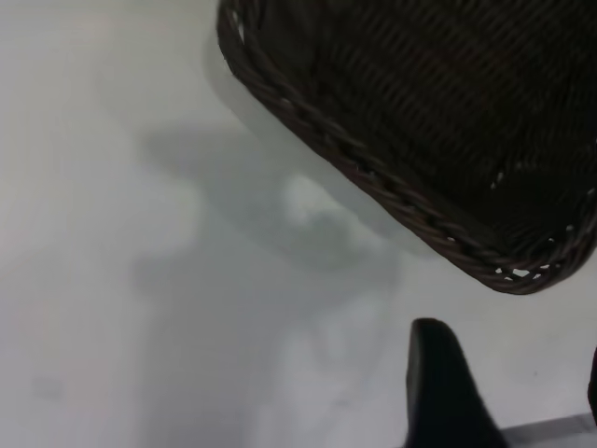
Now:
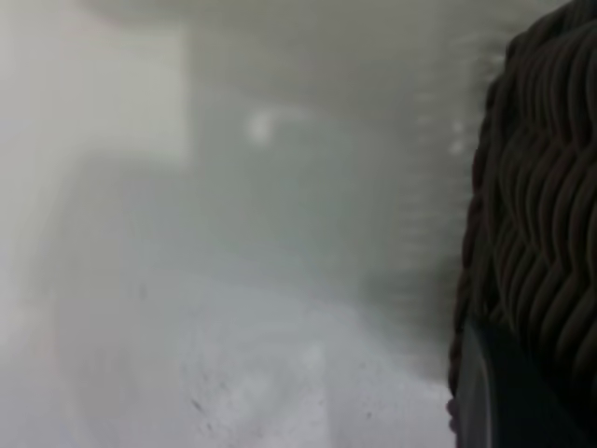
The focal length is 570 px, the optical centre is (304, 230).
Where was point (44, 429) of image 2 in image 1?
[227, 274]
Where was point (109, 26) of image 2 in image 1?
[205, 57]
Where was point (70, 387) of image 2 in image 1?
[234, 246]
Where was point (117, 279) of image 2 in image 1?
[241, 181]
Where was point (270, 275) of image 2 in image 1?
[316, 158]
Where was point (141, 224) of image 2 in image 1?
[244, 148]
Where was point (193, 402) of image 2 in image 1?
[299, 241]
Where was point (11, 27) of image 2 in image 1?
[164, 71]
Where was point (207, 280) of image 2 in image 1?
[285, 169]
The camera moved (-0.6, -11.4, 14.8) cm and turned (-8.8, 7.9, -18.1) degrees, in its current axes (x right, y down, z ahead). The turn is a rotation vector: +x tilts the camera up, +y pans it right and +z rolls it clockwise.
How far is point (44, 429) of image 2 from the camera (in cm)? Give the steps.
Match in image 1: (227, 274)
Lens distortion: small
With the camera's turn undone = (227, 274) rotated by (8.8, -7.9, 18.1) degrees = (149, 148)
Shift in y = 148 - 429 = -281 px
Pixels from centre = 148 - 230 = -82 px
Depth = (focal length * move down - pixels from centre * move ahead) / shift = (570 * (-11.4) - (-82) * 14.8) / (-281) = (-6498 - (-1213.6)) / (-281) = -5284.4 / (-281) = 18.8 cm
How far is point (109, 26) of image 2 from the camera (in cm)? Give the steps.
Match in image 1: (205, 57)
Lens distortion: small
With the camera's turn undone = (205, 57) rotated by (8.8, -7.9, 18.1) degrees = (193, -88)
Shift in y = -88 - 26 = -114 px
Pixels from centre = -88 - 230 = -318 px
Depth = (focal length * move down - pixels from centre * move ahead) / shift = (570 * (-11.4) - (-318) * 14.8) / (-114) = (-6498 - (-4706.4)) / (-114) = -1791.6 / (-114) = 15.7 cm
